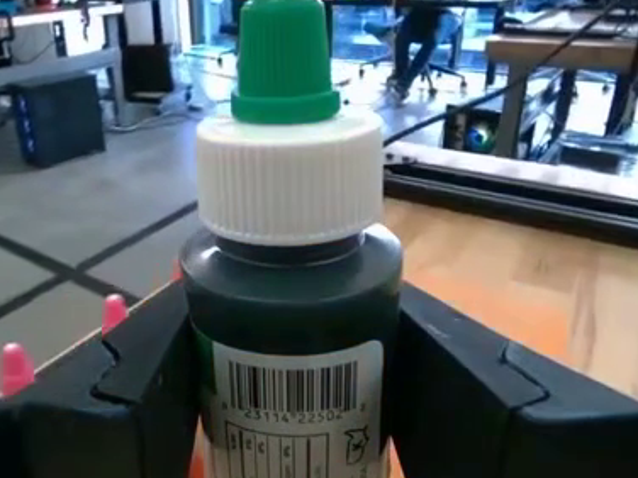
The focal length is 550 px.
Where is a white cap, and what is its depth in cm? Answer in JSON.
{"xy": [289, 175], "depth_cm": 6.8}
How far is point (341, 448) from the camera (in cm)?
7.6
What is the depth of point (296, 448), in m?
0.074
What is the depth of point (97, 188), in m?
2.887
